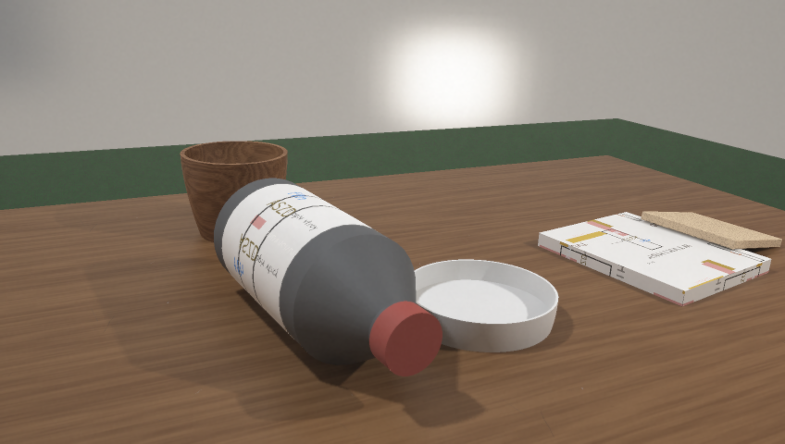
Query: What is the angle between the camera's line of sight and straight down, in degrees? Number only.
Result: 71
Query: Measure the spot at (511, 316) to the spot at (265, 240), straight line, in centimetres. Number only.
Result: 14.7
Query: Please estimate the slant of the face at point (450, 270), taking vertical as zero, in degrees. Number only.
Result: 4
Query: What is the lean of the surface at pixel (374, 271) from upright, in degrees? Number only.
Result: 56
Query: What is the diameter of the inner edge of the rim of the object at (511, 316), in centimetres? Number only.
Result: 8.6
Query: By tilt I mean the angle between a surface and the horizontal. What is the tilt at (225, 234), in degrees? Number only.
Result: 74
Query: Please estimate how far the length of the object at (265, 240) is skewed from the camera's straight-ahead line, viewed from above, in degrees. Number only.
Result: 33
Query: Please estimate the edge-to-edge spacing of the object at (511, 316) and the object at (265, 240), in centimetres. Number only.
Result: 1.3
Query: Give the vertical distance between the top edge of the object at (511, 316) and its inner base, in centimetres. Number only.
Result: 1.3
